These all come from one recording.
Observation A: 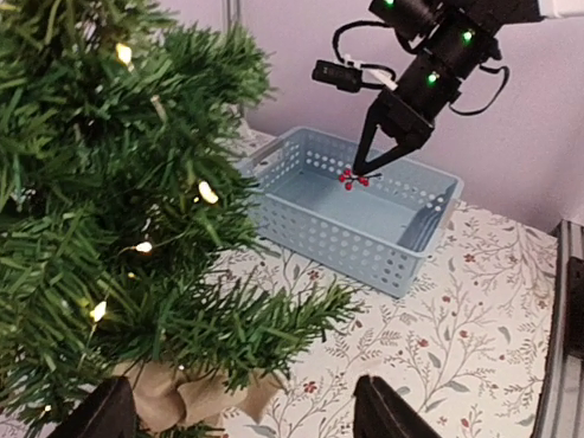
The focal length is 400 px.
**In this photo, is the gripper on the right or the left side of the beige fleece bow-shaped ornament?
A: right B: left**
A

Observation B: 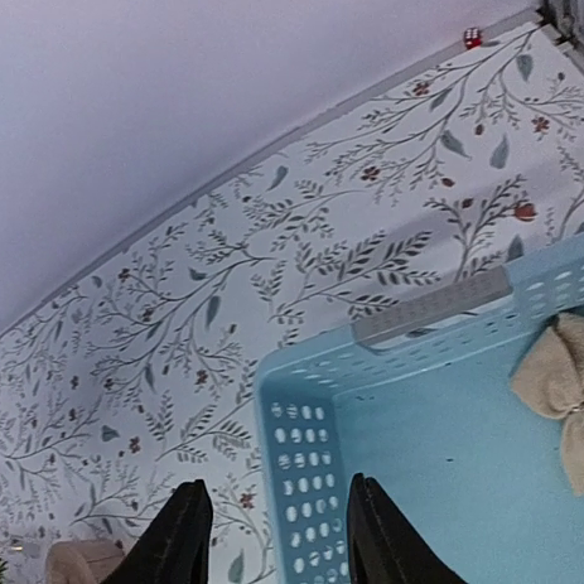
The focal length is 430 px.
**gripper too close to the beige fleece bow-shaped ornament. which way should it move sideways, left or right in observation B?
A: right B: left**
B

